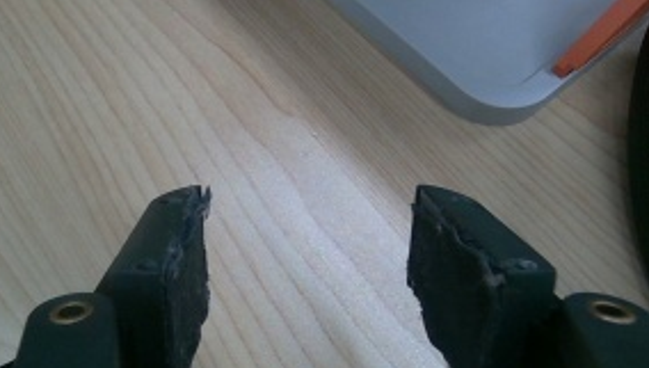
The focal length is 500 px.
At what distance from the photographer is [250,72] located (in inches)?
7.84

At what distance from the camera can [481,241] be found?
0.266 feet

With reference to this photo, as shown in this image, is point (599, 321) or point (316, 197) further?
point (316, 197)

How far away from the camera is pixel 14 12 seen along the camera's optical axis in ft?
0.68

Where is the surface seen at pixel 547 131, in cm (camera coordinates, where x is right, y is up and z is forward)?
(8.1, 1.9, 19.3)

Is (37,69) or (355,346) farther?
(37,69)

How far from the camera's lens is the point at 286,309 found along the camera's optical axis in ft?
0.53

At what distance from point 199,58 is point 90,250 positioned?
8.8 cm

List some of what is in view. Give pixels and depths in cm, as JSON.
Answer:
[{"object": "white box", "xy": [471, 17], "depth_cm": 20.1}, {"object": "bare desk", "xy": [14, 97], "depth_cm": 19.1}]

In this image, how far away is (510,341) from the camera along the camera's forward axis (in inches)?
2.99

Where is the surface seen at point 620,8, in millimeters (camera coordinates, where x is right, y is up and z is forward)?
(94, 56, 172)

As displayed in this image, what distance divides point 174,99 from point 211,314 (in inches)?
3.39

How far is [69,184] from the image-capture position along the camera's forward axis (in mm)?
176

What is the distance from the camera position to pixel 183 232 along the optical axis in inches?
3.41

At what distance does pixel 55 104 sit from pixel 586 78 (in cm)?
20.8

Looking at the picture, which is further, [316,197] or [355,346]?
[316,197]

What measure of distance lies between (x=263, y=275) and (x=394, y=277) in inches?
1.71

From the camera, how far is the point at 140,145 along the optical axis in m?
0.18
